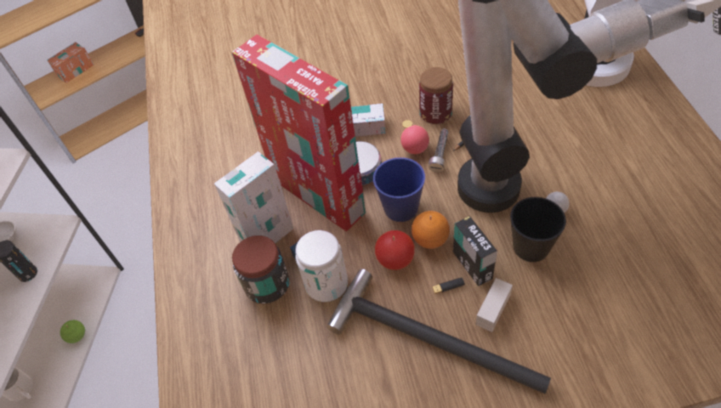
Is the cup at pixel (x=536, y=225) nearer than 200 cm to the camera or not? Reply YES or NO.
YES.

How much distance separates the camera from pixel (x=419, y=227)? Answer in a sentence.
The camera is 103.5 cm from pixel (x=419, y=227).

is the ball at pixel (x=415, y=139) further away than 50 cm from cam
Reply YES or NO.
YES.

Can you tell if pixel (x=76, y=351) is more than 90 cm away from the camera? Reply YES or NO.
YES.

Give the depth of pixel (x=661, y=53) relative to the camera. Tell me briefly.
Approximately 244.6 cm.

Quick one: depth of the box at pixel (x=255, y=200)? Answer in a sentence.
Its depth is about 99.5 cm.

